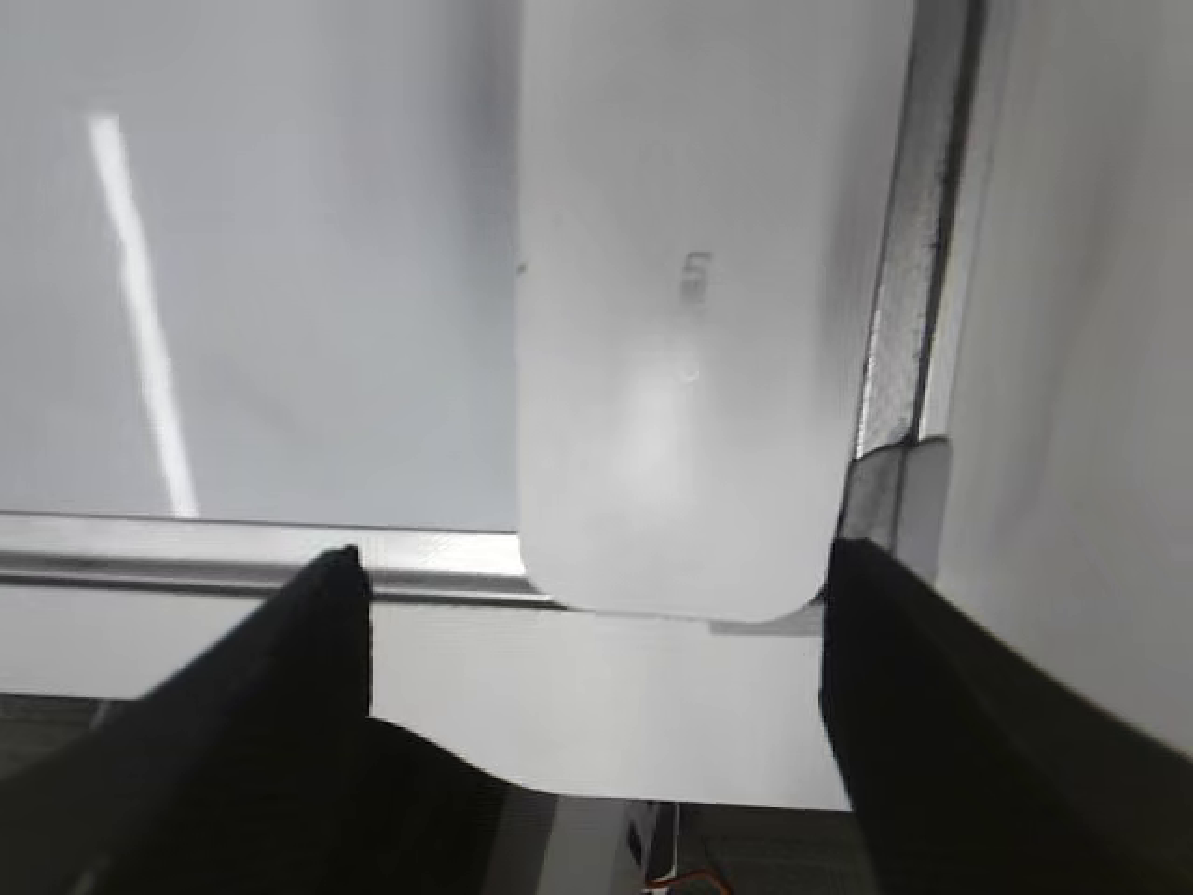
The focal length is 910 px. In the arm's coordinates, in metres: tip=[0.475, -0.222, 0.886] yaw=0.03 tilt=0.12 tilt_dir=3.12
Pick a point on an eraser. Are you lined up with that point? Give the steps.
Eraser: pixel (688, 316)
Spot straight below the gripper: (621, 434)
Offset right in the image ≈ 0.011 m
Offset up in the image ≈ 0.023 m
Image right, in the arm's axes = (cos(yaw), sin(yaw)) = (cos(0.03), sin(0.03)) = (1.000, 0.030)
Image up, in the arm's axes = (-sin(yaw), cos(yaw)) = (-0.030, 1.000)
Move = offset right × image right + offset up × image up = 0.011 × (1.000, 0.030) + 0.023 × (-0.030, 1.000) = (0.010, 0.023) m
New position = tip + move = (0.475, -0.222) + (0.010, 0.023) = (0.485, -0.199) m
Distance to move = √(0.010² + 0.023²) = 0.025 m
Lined up (within 0.02 m)? 0.025 ≥ 0.02, so no
